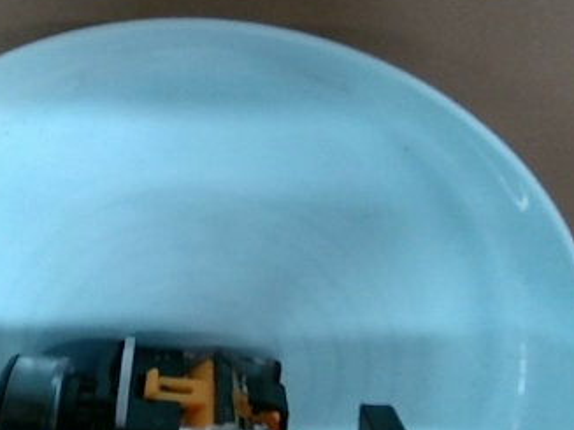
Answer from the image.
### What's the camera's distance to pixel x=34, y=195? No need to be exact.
Roughly 15 cm.

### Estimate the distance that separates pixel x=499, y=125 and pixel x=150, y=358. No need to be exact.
Roughly 10 cm.

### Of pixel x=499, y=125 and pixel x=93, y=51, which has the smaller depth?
Pixel x=93, y=51.

